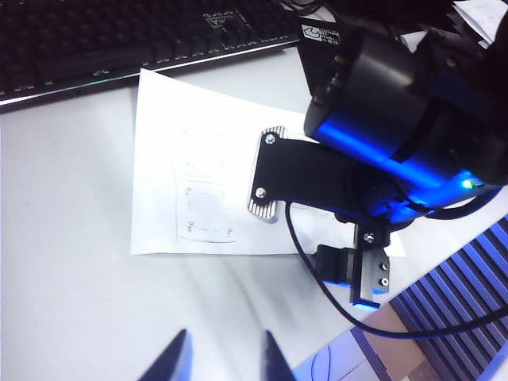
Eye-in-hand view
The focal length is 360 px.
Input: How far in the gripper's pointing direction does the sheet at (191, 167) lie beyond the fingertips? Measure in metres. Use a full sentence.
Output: Ignoring sideways offset, the sheet at (191, 167) is ahead of the fingertips along the approach axis by 0.266 metres.
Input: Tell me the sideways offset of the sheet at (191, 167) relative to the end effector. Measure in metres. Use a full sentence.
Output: To be in line with the sheet at (191, 167), the fingertips should slide 0.063 metres to the left.
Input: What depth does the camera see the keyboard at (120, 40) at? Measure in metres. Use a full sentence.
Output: In camera coordinates, the keyboard at (120, 40) has a depth of 0.373 metres.
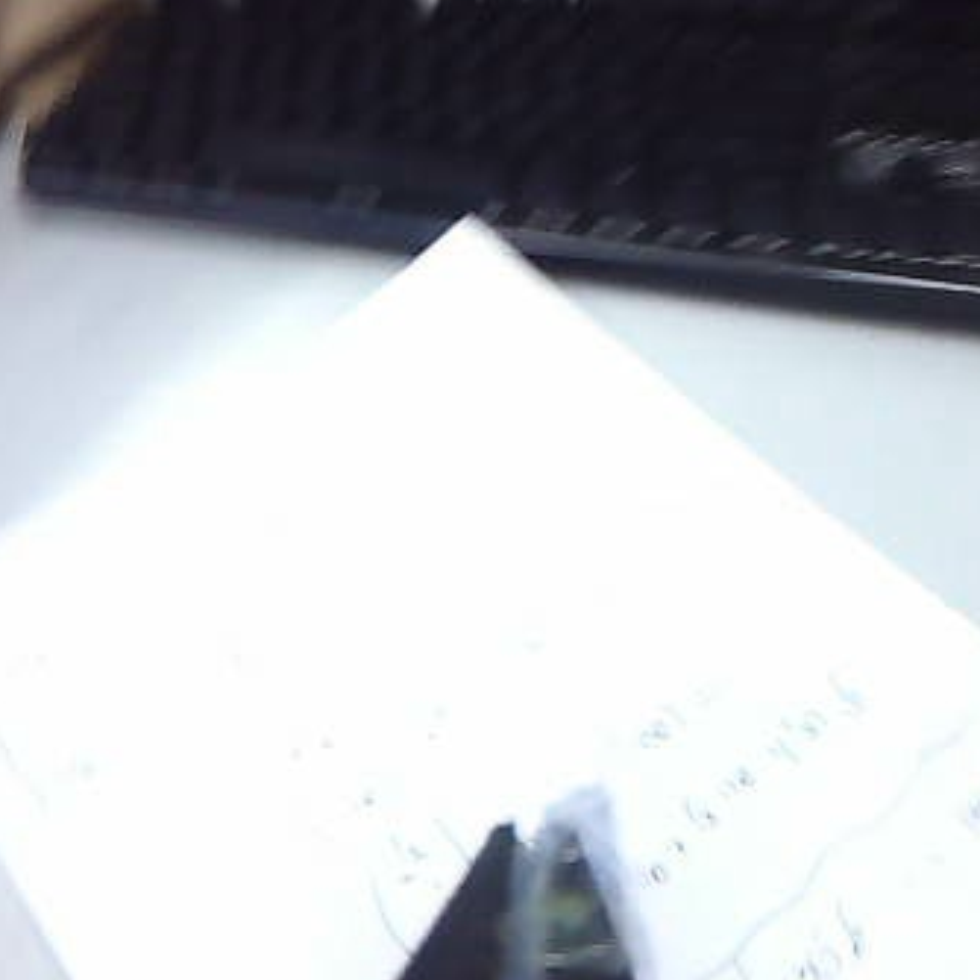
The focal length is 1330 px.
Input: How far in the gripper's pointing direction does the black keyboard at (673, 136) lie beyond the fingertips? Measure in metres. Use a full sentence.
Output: Ignoring sideways offset, the black keyboard at (673, 136) is ahead of the fingertips along the approach axis by 0.347 metres.
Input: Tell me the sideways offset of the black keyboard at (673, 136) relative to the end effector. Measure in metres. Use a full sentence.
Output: To be in line with the black keyboard at (673, 136), the fingertips should slide 0.007 metres to the right.
